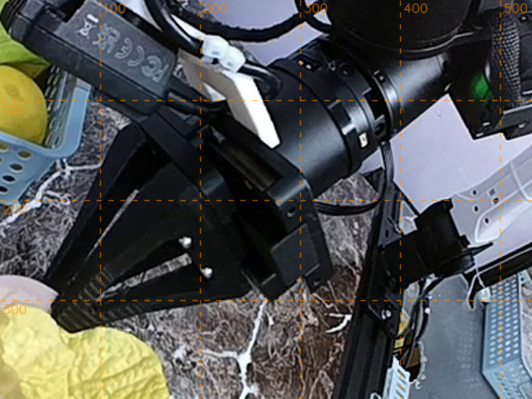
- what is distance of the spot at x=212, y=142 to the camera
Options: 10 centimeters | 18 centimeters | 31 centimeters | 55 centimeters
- 18 centimeters
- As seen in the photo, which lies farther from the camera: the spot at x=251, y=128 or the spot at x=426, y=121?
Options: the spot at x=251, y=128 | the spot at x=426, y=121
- the spot at x=426, y=121
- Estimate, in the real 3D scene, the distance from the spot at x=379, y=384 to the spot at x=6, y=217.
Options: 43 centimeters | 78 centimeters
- 43 centimeters
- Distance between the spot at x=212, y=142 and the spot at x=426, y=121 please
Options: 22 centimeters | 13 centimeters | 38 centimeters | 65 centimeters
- 65 centimeters
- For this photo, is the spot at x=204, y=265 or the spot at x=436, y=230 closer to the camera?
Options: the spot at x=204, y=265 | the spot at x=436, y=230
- the spot at x=204, y=265
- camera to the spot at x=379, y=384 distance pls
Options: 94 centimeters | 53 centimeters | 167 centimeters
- 53 centimeters
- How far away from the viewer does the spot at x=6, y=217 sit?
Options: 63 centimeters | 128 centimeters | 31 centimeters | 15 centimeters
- 31 centimeters
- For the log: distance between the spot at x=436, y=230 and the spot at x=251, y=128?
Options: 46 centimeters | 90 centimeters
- 46 centimeters
